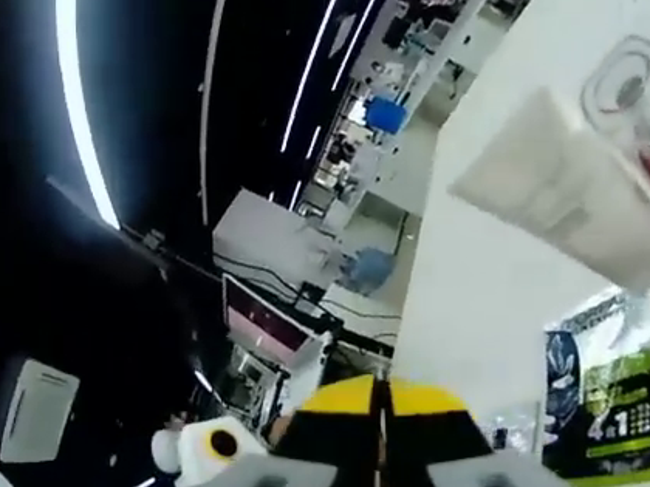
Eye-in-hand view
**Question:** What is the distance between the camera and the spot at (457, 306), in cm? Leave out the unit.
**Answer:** 44.9

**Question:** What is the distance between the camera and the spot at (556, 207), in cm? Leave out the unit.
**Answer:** 10.0

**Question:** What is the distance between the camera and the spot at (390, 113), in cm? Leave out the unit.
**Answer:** 275.7

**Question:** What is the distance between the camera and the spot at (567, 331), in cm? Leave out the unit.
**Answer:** 21.4

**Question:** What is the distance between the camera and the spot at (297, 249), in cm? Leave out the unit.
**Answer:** 459.4

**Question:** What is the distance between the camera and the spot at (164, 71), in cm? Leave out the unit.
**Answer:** 230.0

